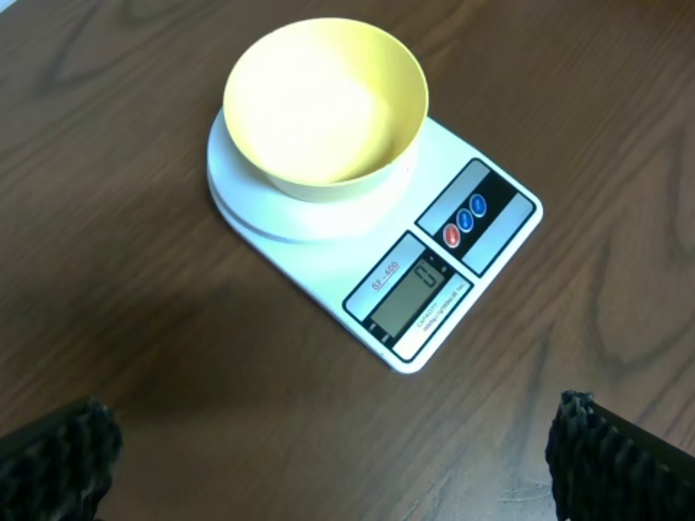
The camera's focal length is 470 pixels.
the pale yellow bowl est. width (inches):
4.6
